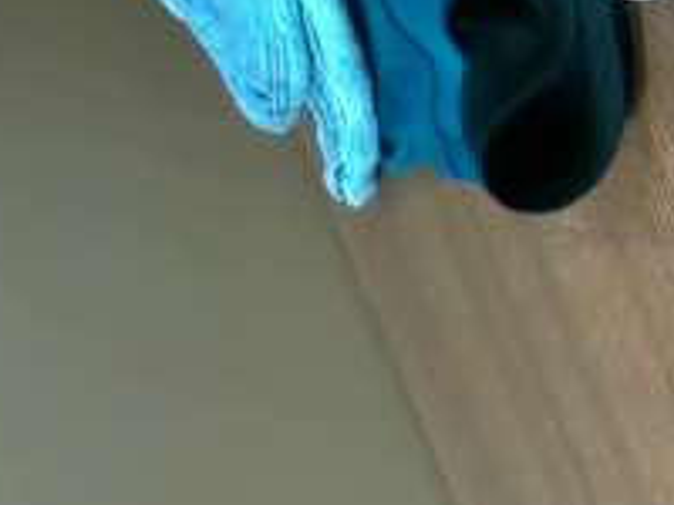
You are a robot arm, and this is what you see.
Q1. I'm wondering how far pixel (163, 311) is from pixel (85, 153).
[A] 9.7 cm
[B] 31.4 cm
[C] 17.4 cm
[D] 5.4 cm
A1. A

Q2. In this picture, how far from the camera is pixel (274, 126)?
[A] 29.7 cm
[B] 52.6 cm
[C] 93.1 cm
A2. B

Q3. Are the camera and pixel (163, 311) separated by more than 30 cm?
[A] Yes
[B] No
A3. A

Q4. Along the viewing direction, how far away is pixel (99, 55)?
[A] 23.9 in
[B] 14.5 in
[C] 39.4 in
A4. A

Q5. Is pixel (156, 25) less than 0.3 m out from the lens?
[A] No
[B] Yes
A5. A

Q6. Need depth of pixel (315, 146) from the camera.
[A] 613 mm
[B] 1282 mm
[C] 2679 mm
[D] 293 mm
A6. A

